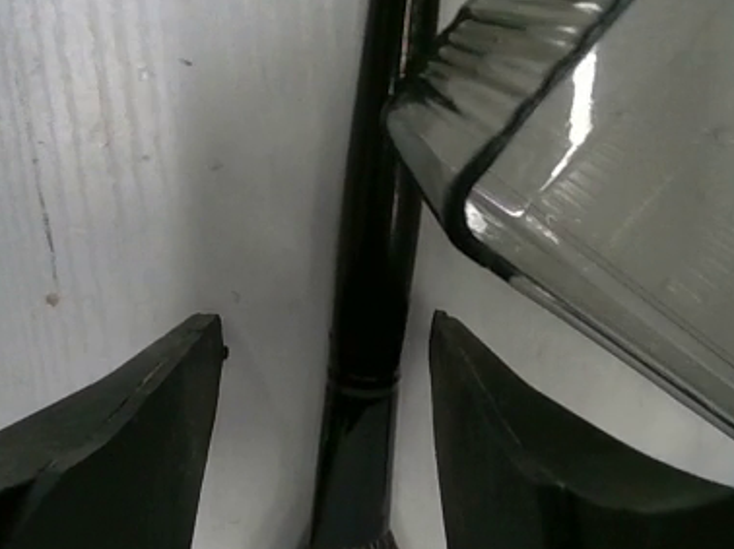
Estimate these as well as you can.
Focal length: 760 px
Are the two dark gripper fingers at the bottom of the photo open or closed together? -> The gripper fingers are open, with a gap between them.
Guess how far the spot at (373, 258) is from the lens. -> 14.3 centimeters
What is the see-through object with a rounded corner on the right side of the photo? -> A clear container or tray
Let me know the depth of the spot at (647, 160). -> 14.6 centimeters
which is deeper point (606, 348) or point (204, 76) -> point (606, 348)
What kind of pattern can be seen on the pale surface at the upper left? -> Faint lines like wood grain
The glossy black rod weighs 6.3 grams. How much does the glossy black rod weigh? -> 6.3 grams
